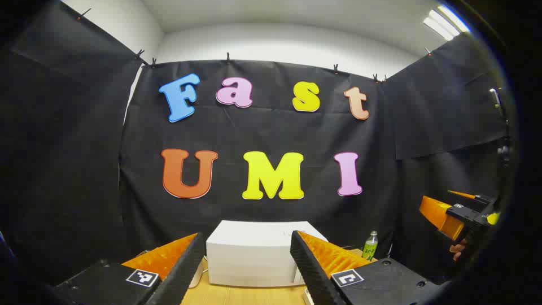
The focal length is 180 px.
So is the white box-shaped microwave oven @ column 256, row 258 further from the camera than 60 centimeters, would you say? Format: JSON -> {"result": false}
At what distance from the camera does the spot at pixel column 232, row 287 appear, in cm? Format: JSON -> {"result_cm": 47.0}
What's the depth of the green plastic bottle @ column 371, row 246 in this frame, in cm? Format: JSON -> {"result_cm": 58.2}
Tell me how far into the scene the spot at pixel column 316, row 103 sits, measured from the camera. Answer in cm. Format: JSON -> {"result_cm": 108.2}
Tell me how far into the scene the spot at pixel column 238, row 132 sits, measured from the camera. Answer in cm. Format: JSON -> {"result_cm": 97.0}
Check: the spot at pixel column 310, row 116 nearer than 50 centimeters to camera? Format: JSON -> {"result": false}
